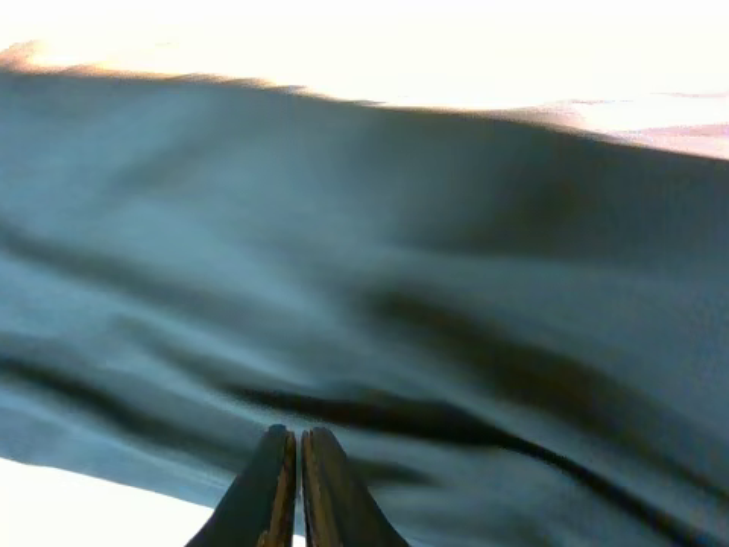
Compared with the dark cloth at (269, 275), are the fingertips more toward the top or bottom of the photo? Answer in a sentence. The fingertips are closer to the bottom edge than the dark cloth at (269, 275).
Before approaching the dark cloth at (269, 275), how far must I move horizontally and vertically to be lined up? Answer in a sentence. In the plane perpendicular to the gripper's axis, the tool must move to align with the dark cloth at (269, 275) by 0.009 meters to the left and 0.001 meters up.
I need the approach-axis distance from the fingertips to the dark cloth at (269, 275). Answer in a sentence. The fingertips would draw even with the dark cloth at (269, 275) after a forward move of 0.079 meters.
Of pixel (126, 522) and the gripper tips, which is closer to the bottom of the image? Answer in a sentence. Pixel (126, 522) is closer to the bottom edge than the gripper tips.
